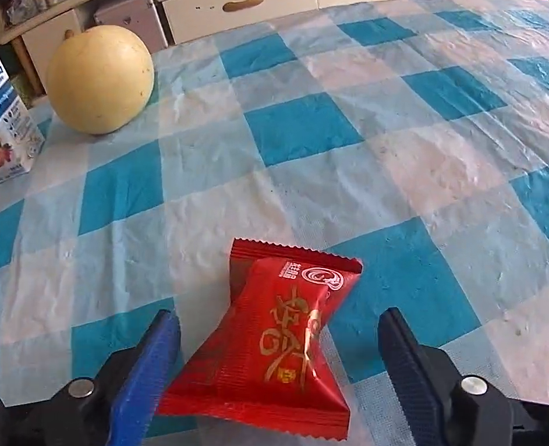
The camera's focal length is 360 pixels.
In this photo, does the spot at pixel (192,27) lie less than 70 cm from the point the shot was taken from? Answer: nope
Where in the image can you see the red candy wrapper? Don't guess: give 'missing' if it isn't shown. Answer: (274,344)
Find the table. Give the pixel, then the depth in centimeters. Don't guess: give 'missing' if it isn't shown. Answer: (426,141), 18.1 cm
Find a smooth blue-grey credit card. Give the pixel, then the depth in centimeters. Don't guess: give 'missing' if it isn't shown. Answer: missing
